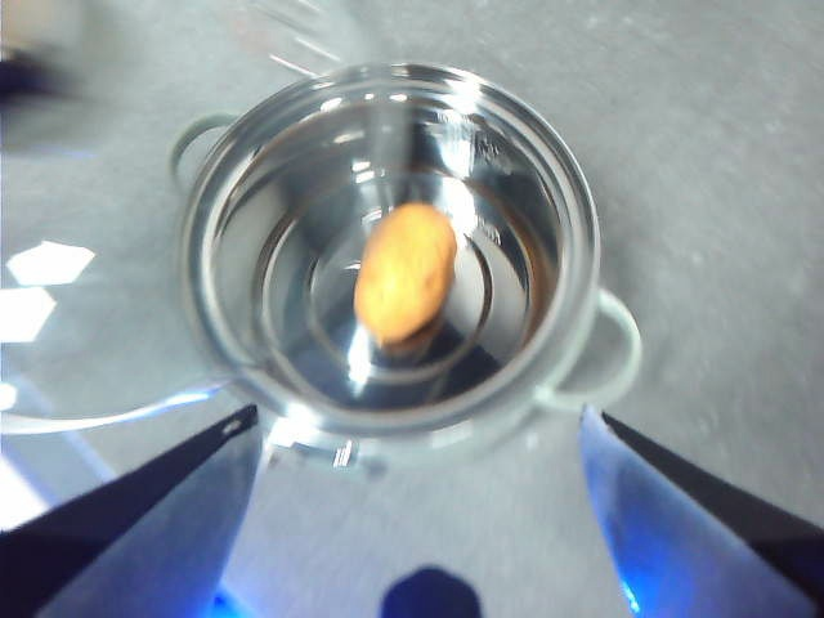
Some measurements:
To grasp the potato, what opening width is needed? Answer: 2.2 in.
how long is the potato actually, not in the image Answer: 3.6 in.
